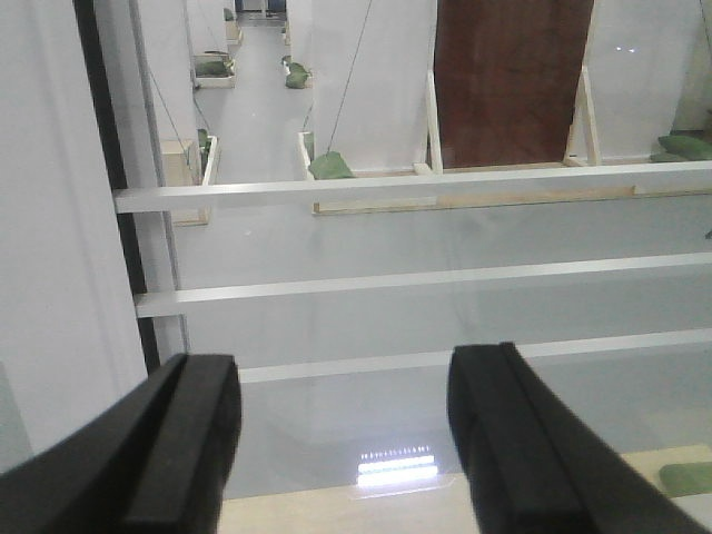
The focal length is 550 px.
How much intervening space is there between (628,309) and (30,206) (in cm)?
37.5

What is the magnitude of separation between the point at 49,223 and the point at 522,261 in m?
0.28

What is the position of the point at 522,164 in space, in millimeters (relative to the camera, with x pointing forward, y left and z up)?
(326, -105, 46)

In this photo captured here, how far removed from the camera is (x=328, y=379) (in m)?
0.38

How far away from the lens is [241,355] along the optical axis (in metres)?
0.36

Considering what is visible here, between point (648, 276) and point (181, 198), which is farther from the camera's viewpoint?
point (648, 276)

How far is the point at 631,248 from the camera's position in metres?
0.36

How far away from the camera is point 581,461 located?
80 millimetres

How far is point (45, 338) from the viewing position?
1.046 feet

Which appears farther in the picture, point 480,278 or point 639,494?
point 480,278

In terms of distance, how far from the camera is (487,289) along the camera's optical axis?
36.0 cm

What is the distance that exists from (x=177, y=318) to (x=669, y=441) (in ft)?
1.33

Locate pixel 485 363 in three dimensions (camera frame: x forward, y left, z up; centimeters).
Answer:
(10.5, -2.7, -2.3)

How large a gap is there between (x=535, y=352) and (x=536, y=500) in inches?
13.13

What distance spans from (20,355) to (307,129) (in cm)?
22.2

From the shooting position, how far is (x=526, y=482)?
0.08 metres

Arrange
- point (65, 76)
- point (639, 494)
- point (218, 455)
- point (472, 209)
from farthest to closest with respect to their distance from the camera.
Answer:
point (472, 209) → point (65, 76) → point (218, 455) → point (639, 494)

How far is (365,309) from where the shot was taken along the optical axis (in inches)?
13.85

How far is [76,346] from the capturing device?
1.061 feet

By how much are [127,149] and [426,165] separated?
16.9 centimetres

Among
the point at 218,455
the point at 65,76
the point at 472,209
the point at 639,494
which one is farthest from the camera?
the point at 472,209

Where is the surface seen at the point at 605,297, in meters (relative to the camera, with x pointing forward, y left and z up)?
(0.375, -0.177, -0.038)

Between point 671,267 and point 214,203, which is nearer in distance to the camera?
point 214,203
